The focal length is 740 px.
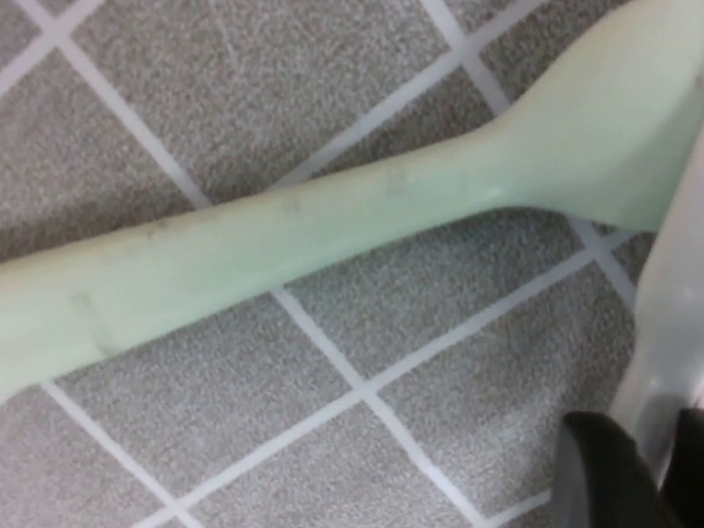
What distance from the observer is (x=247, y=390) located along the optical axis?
12.7 centimetres

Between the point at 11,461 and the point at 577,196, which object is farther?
the point at 11,461

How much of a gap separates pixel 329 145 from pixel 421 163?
0.052ft

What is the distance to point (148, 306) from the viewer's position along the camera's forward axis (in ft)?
0.356

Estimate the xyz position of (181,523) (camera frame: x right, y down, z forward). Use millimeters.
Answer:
(-32, 49, 140)

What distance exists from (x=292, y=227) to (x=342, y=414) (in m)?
0.040

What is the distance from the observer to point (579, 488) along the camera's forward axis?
0.088 metres

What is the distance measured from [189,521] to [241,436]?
0.023 meters

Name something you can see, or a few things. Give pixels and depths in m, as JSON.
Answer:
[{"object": "mint-green spoon", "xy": [333, 232], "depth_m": 0.104}, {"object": "grey-green fork", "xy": [697, 286], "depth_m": 0.103}]

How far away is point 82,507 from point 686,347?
0.369 feet

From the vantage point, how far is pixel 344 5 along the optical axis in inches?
4.04

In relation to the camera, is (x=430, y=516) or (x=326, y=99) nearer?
(x=326, y=99)

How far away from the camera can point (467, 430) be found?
4.98 inches

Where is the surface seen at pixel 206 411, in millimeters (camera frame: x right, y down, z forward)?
(-26, 26, 129)

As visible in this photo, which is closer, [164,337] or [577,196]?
[577,196]

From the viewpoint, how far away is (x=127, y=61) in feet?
0.355

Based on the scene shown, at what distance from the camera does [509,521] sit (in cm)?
13.4

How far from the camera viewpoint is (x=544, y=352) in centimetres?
12.0
